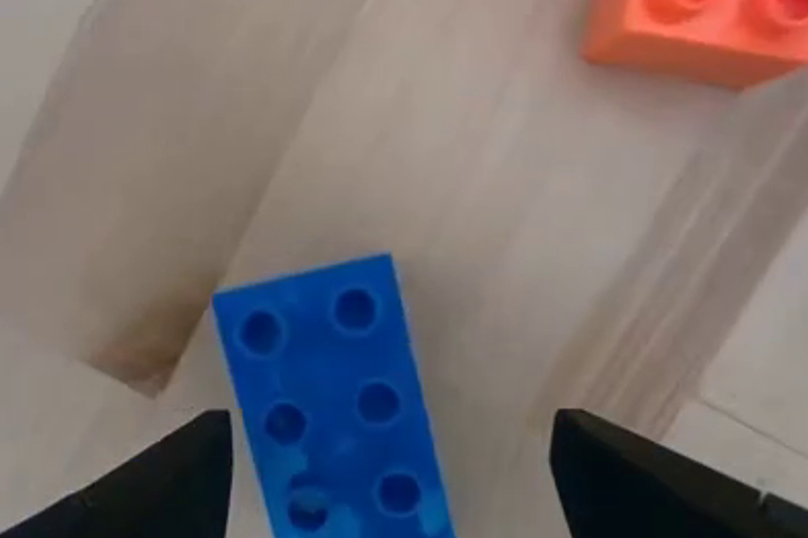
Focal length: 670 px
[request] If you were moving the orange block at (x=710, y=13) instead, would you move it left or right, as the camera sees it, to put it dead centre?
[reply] left
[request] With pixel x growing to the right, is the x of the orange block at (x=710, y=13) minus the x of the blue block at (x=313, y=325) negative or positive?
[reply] positive
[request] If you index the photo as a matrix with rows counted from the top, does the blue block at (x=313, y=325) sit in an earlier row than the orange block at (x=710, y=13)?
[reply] no
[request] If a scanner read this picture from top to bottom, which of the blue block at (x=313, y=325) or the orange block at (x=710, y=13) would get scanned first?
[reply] the orange block
